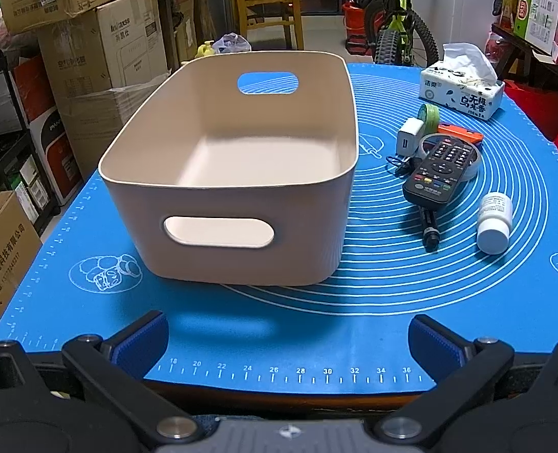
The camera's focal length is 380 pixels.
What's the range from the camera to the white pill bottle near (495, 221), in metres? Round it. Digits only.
0.32
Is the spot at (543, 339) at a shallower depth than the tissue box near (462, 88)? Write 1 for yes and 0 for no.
1
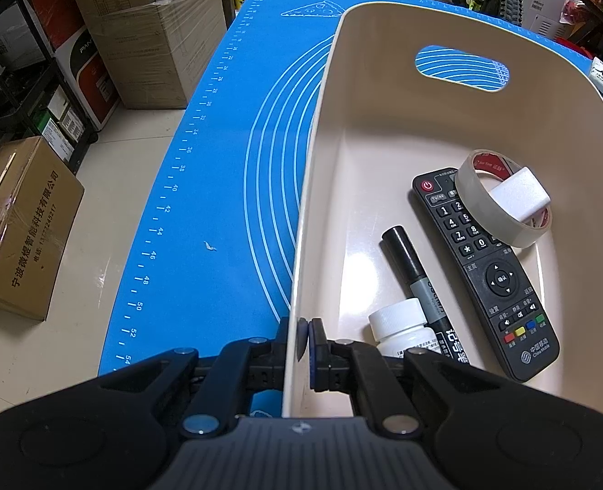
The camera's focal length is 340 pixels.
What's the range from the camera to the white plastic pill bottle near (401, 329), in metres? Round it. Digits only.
0.18
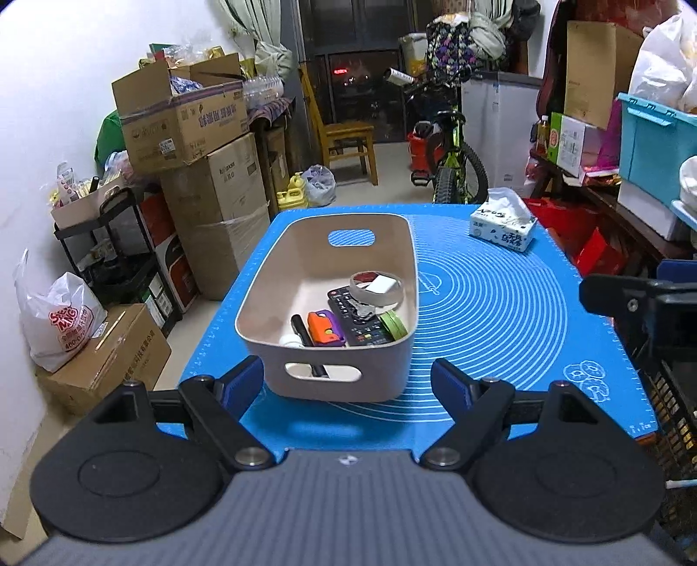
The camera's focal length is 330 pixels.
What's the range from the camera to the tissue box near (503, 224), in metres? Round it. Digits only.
0.61
